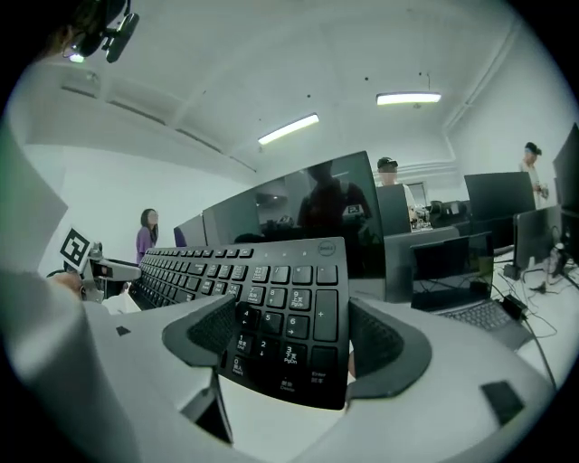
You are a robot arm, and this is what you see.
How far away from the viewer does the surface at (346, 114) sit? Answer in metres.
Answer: 2.243 metres
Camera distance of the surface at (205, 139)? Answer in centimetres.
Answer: 255.9 centimetres
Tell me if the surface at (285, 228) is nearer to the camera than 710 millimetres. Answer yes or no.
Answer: Yes
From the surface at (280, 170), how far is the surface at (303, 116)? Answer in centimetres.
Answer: 172.7 centimetres
